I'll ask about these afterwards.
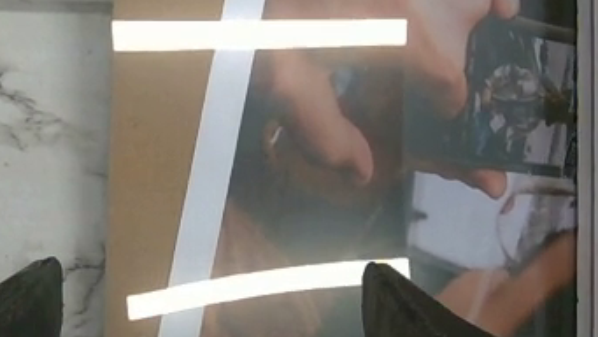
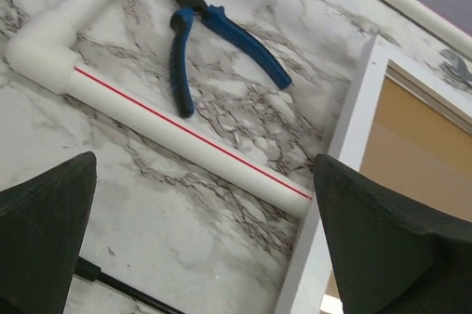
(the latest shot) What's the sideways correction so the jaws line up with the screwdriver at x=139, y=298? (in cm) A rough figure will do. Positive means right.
-5
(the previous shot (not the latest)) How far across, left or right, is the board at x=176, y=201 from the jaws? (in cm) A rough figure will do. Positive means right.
-2
